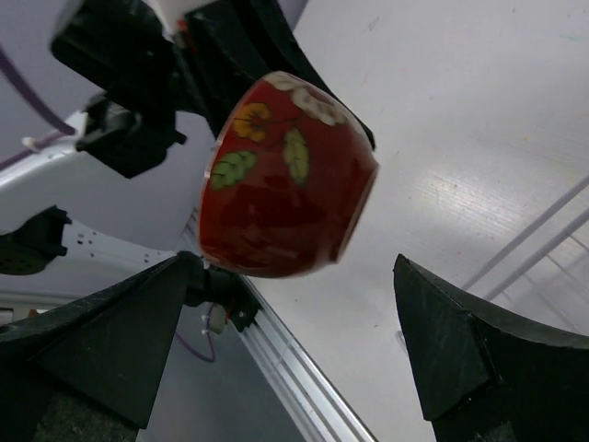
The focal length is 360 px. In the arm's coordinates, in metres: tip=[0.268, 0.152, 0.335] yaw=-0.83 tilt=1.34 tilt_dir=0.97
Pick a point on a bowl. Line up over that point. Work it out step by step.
Bowl: pixel (293, 169)
Going straight down, the gripper lands at: (527, 320)
Offset right in the picture ≈ 0.009 m (as if seen from straight overhead; perspective puts the point's pixel left of the landing spot)
Offset up in the picture ≈ 0.038 m
Picture right, in the arm's axes = (cos(yaw), sin(yaw)) = (cos(-0.83), sin(-0.83)) = (0.675, -0.738)
Picture up, in the arm's axes = (-sin(yaw), cos(yaw)) = (0.738, 0.675)
Move = offset right × picture right + offset up × picture up = 0.009 × (0.675, -0.738) + 0.038 × (0.738, 0.675) = (0.034, 0.019) m
Target = tip + move = (0.268, 0.152) + (0.034, 0.019) = (0.302, 0.171) m
Length of the move = √(0.034² + 0.019²) = 0.039 m
Lined up before moving (within 0.02 m)? 0.039 ≥ 0.02, so no
